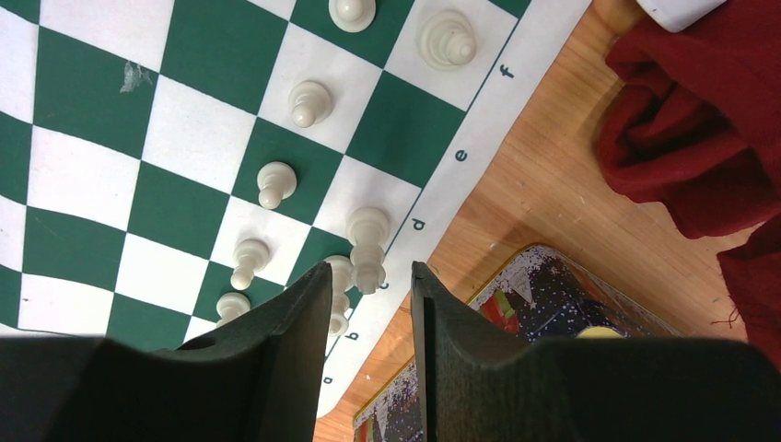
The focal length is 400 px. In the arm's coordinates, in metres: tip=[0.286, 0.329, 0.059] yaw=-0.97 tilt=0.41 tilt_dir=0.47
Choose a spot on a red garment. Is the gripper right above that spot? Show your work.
Red garment: pixel (690, 143)
Where the gripper would land: (369, 241)
Offset right in the image ~ 0.111 m
Offset up in the image ~ 0.047 m
Image right, in the arm's axes = (cos(yaw), sin(yaw)) = (cos(-0.97), sin(-0.97)) = (0.565, -0.825)
Image up, in the arm's axes = (-sin(yaw), cos(yaw)) = (0.825, 0.565)
Move = offset right * image right + offset up * image up = 0.111 * (0.565, -0.825) + 0.047 * (0.825, 0.565) = (0.101, -0.065) m
New position = tip + move = (0.286, 0.329) + (0.101, -0.065) = (0.387, 0.264) m
Distance to move = sqrt(0.101**2 + (-0.065)**2) = 0.120 m
Lined up (within 0.02 m)? 0.120 >= 0.02, so no
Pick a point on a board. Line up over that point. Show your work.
Board: pixel (147, 83)
Where the gripper would land: (369, 241)
Offset right in the image ~ -0.081 m
Offset up in the image ~ 0.064 m
Image right, in the arm's axes = (cos(yaw), sin(yaw)) = (cos(-0.97), sin(-0.97)) = (0.565, -0.825)
Image up, in the arm's axes = (-sin(yaw), cos(yaw)) = (0.825, 0.565)
Move = offset right * image right + offset up * image up = -0.081 * (0.565, -0.825) + 0.064 * (0.825, 0.565) = (0.007, 0.103) m
New position = tip + move = (0.286, 0.329) + (0.007, 0.103) = (0.293, 0.432) m
Distance to move = sqrt(0.007**2 + 0.103**2) = 0.103 m
Lined up before the move (within 0.02 m)? 0.103 >= 0.02, so no
